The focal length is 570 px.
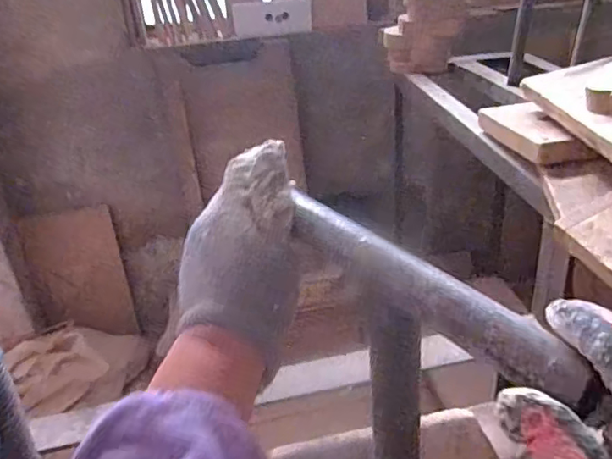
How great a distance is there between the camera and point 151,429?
0.27 meters

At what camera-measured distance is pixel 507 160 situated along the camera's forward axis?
39.54 inches

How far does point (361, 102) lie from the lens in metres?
1.77

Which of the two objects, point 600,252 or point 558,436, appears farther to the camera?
point 600,252

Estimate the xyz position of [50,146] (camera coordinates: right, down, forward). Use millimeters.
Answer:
(-784, -256, 1729)

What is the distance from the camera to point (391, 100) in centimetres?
173.0

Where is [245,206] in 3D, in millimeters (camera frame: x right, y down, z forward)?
(-36, -15, 342)

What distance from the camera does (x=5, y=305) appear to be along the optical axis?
6.149ft

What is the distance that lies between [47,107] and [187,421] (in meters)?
1.65

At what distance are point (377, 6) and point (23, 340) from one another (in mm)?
1481

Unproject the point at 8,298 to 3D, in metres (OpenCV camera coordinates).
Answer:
(-0.968, 0.219, 1.858)

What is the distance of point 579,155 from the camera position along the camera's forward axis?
0.85m

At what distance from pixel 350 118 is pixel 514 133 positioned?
86.6 centimetres

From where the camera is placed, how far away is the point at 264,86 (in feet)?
5.77

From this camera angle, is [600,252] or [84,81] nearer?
[600,252]

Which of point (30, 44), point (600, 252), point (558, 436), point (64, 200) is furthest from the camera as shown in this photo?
point (64, 200)

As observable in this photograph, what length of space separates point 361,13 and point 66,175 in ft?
3.42

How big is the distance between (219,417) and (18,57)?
164.7 cm

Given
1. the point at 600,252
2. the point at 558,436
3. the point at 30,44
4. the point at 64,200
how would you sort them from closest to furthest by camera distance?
the point at 558,436
the point at 600,252
the point at 30,44
the point at 64,200

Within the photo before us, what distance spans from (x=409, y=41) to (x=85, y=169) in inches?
41.52

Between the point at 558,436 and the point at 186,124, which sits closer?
the point at 558,436

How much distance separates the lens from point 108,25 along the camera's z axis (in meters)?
1.66

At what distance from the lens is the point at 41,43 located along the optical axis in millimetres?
1621
